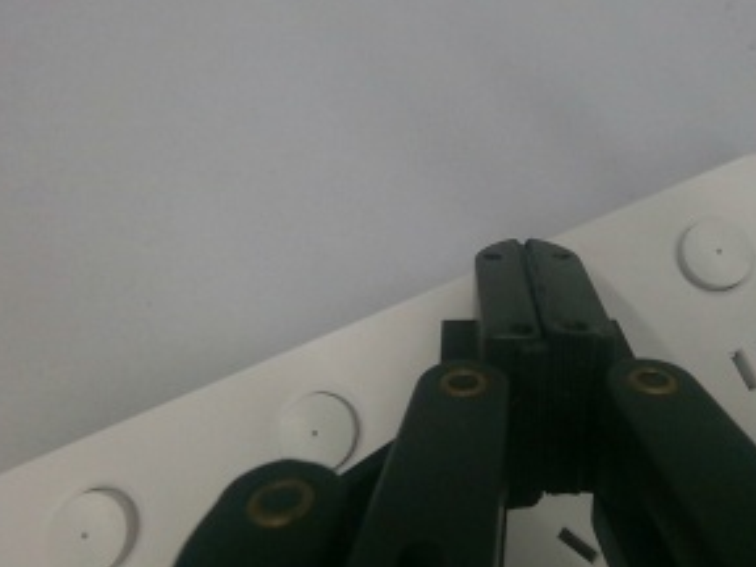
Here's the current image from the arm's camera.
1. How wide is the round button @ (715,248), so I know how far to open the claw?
1.4 cm
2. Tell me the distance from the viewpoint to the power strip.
11.0 cm
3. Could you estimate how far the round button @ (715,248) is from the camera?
11.2 cm
